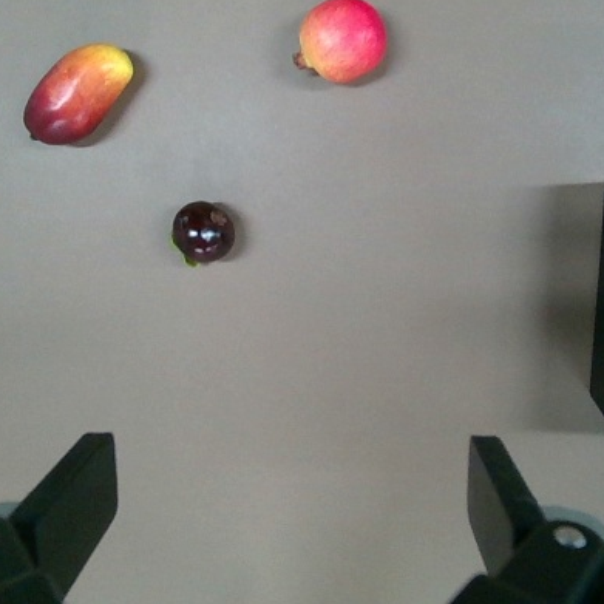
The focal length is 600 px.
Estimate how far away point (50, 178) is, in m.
0.624
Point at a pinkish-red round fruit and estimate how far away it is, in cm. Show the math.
Position in the image: (343, 33)
Edge pixels: (303, 21), (384, 56)
Apparent span = sqrt((384 - 303)^2 + (56 - 21)^2) = 88 px
True span ≈ 7.8 cm
Distance from the camera = focal length * true span / apparent span = 600 * 7.8 / 88 = 53.2 cm
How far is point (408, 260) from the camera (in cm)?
60.5
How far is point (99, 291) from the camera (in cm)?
63.4
